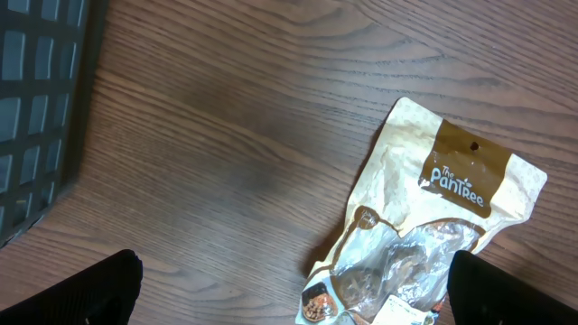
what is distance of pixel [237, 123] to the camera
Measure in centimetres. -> 26.0 cm
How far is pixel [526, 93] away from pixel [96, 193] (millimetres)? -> 401 mm
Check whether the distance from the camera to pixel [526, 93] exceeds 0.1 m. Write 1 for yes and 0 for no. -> 1
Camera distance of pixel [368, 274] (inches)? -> 10.7 in
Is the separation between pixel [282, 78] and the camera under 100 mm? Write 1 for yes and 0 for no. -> 0
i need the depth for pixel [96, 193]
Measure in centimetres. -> 28.1 cm
